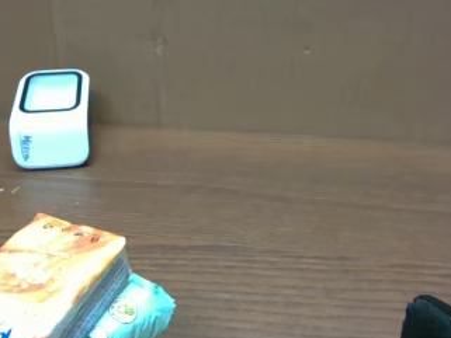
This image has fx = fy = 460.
In gripper terms, how much left/right and up/down until the tool tip points at the pale green plastic packet in m? Just the number. Use signs: + is left and up. -> (0.024, -0.078)
remaining fingertip advance to the pale green plastic packet in m? Just the number. -> 0.076
